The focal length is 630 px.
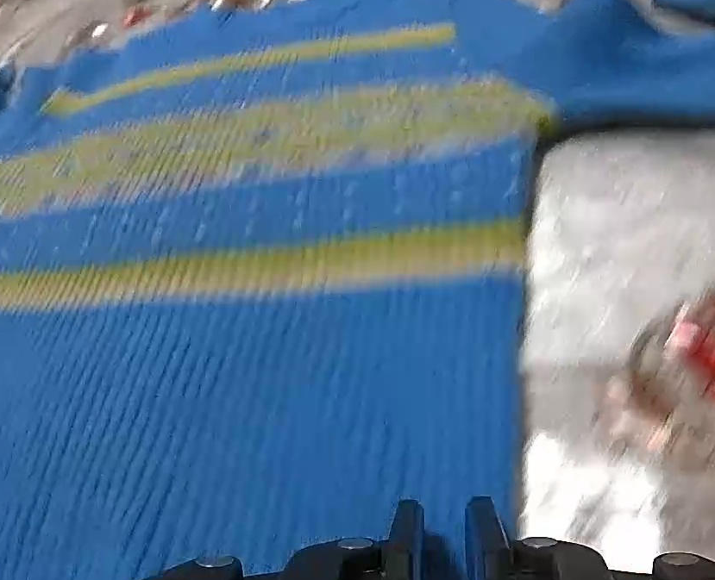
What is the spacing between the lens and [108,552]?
192 mm

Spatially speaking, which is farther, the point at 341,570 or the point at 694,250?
the point at 694,250

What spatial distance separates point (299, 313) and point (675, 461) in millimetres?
137

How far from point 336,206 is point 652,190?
0.126 meters

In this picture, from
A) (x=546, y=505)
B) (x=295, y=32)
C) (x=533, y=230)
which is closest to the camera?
(x=546, y=505)

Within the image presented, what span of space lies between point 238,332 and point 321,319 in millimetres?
32

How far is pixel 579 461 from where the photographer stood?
0.586ft

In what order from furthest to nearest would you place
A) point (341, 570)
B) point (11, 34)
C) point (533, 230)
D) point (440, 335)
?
point (11, 34)
point (533, 230)
point (440, 335)
point (341, 570)

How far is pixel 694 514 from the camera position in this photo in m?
0.158

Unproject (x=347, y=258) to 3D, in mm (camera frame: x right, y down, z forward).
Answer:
(-4, -12, 242)

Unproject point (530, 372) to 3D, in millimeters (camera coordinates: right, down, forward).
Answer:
(56, 26, 201)

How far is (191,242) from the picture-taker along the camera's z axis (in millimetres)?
271

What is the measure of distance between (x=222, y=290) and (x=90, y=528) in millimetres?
103

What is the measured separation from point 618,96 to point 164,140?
0.224 metres

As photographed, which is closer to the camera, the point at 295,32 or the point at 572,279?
the point at 572,279

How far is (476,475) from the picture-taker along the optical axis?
0.177 metres

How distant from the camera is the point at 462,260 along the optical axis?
22.7 centimetres

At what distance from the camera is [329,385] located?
20.9 cm

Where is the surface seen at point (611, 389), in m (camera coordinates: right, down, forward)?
(0.080, 0.031, 0.190)

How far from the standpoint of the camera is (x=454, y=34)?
32.6cm

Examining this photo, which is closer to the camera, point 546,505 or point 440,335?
point 546,505

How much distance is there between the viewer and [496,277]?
22.0 cm
